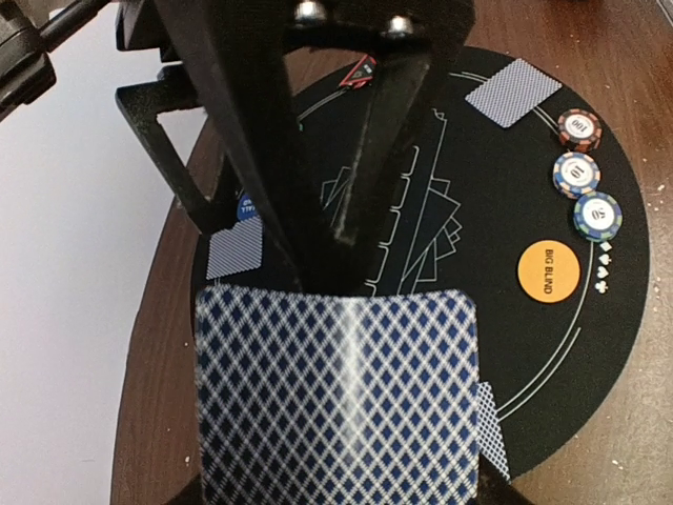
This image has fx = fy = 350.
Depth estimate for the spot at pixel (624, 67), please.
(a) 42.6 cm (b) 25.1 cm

b

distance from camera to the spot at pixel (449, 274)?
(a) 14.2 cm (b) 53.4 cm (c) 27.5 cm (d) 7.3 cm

c

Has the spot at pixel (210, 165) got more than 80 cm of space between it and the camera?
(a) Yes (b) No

b

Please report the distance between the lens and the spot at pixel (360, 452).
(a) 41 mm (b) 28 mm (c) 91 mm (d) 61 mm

d

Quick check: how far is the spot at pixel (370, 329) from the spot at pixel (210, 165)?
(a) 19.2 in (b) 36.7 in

a

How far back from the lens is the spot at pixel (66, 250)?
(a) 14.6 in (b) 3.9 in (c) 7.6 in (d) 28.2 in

a

